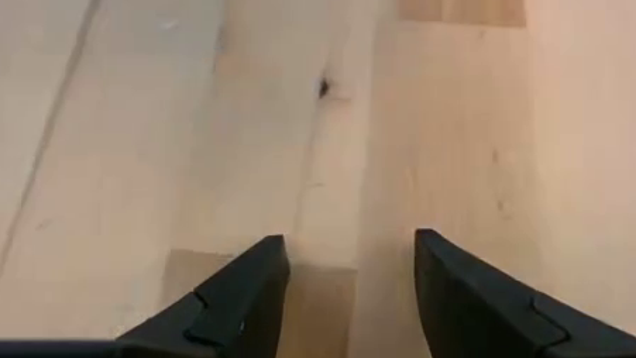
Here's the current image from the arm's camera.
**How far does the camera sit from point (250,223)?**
0.108 m

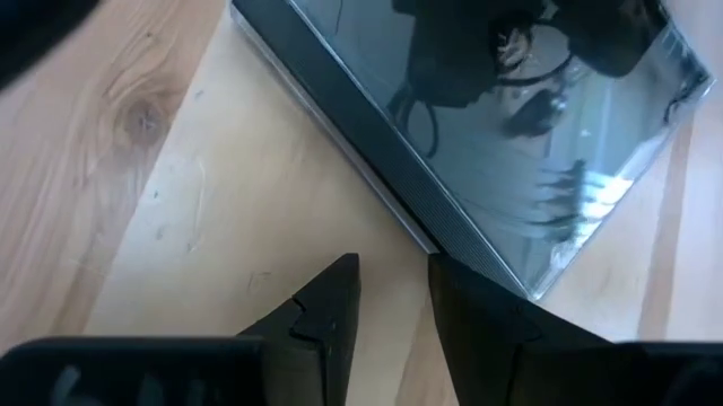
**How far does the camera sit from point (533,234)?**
0.124 m

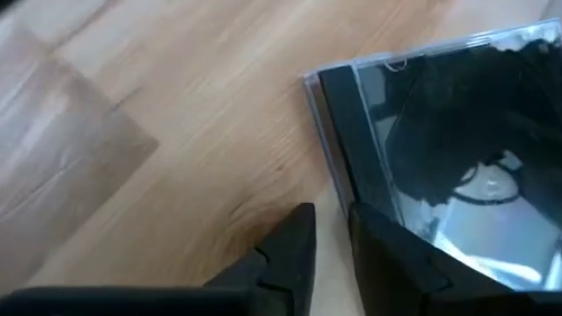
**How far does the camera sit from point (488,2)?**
0.137 m

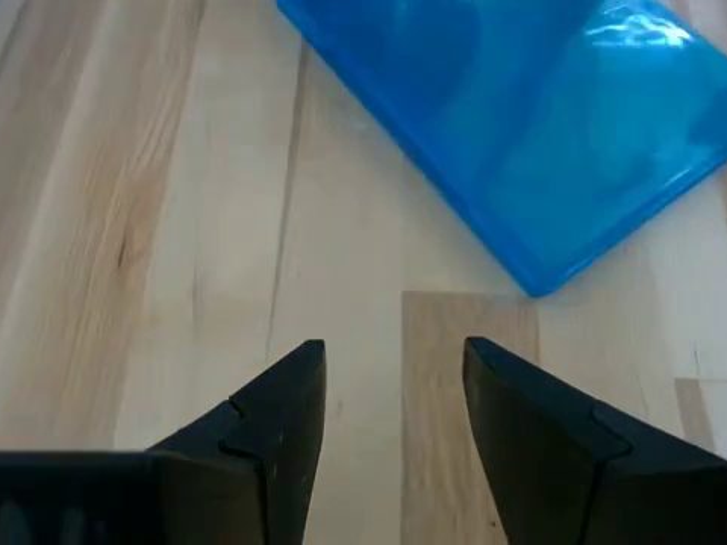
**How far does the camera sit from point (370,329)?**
0.166 m

